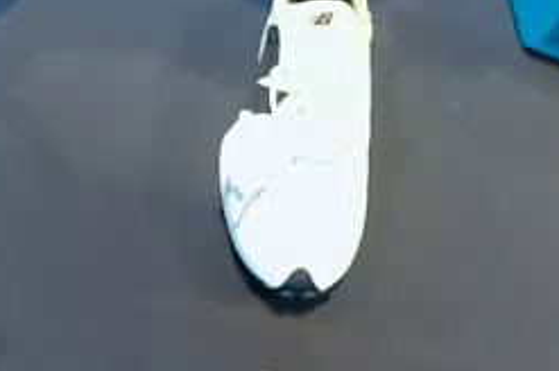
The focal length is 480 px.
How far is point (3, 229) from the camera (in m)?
0.332
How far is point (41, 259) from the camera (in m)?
0.328
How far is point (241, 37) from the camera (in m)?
0.430
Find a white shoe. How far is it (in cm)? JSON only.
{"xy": [293, 154], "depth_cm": 30.2}
